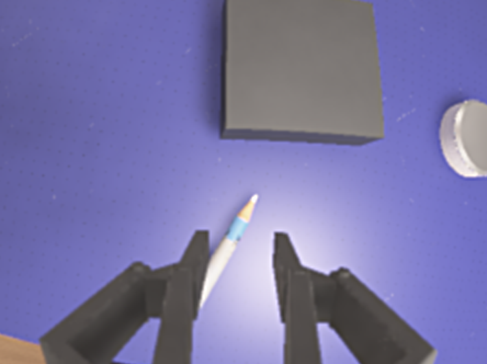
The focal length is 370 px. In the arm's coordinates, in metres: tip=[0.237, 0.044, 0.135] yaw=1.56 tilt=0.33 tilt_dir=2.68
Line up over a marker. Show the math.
Marker: at (226, 247)
Spot straight below the gripper: (212, 226)
Offset right in the image ≈ 0.012 m
Offset up in the image ≈ -0.017 m
Image right, in the arm's axes = (cos(yaw), sin(yaw)) = (cos(1.56), sin(1.56)) = (0.011, 1.000)
Image up, in the arm's axes = (-sin(yaw), cos(yaw)) = (-1.000, 0.011)
Move = offset right · image right + offset up · image up = 0.012 · (0.011, 1.000) + (-0.017) · (-1.000, 0.011) = (0.017, 0.012) m
Goal = tip + move = (0.237, 0.044) + (0.017, 0.012) = (0.254, 0.056) m
Distance to move = √(0.017² + 0.012²) = 0.021 m
Lined up already (within 0.02 m)? 0.021 ≥ 0.02, so no
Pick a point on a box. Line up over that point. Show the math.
Box: at (298, 67)
Spot straight below the gripper: (212, 226)
Offset right in the image ≈ 0.063 m
Offset up in the image ≈ 0.137 m
Image right, in the arm's axes = (cos(yaw), sin(yaw)) = (cos(1.56), sin(1.56)) = (0.011, 1.000)
Image up, in the arm's axes = (-sin(yaw), cos(yaw)) = (-1.000, 0.011)
Move = offset right · image right + offset up · image up = 0.063 · (0.011, 1.000) + 0.137 · (-1.000, 0.011) = (-0.136, 0.065) m
Goal = tip + move = (0.237, 0.044) + (-0.136, 0.065) = (0.101, 0.109) m
Distance to move = √((-0.136)² + 0.065²) = 0.151 m
Lined up already (within 0.02 m)? 0.151 ≥ 0.02, so no
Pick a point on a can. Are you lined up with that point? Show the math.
Can: at (473, 138)
Spot straight below the gripper: (212, 226)
Offset right in the image ≈ 0.270 m
Offset up in the image ≈ 0.101 m
Image right, in the arm's axes = (cos(yaw), sin(yaw)) = (cos(1.56), sin(1.56)) = (0.011, 1.000)
Image up, in the arm's axes = (-sin(yaw), cos(yaw)) = (-1.000, 0.011)
Move = offset right · image right + offset up · image up = 0.270 · (0.011, 1.000) + 0.101 · (-1.000, 0.011) = (-0.098, 0.271) m
Goal = tip + move = (0.237, 0.044) + (-0.098, 0.271) = (0.139, 0.315) m
Distance to move = √((-0.098)² + 0.271²) = 0.288 m
Lined up (within 0.02 m)? 0.288 ≥ 0.02, so no
